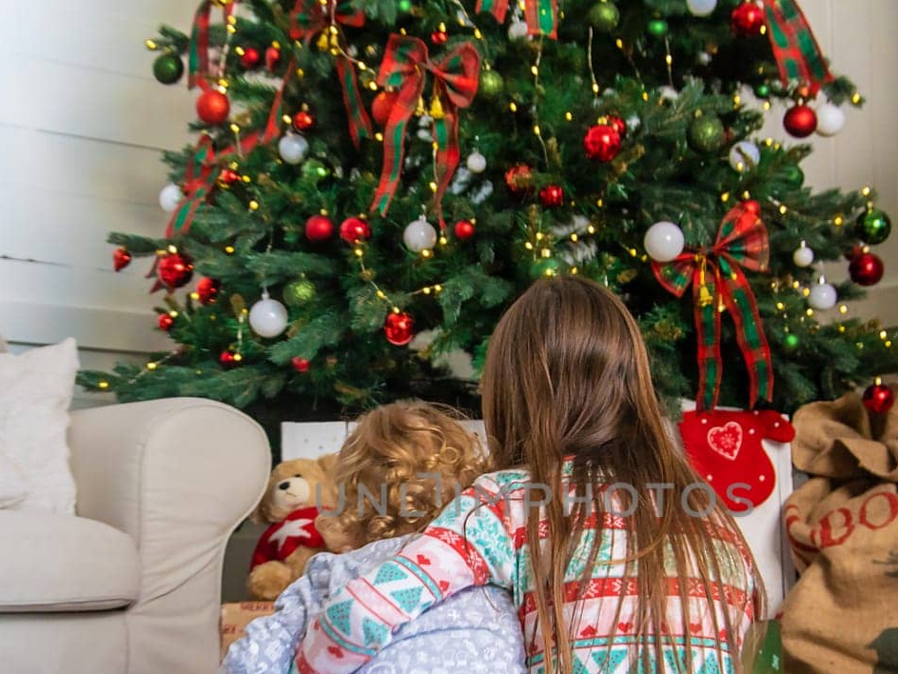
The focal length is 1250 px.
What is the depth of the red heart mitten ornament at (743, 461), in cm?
227.7
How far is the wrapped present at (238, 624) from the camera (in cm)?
193.9
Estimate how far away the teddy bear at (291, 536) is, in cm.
215.2
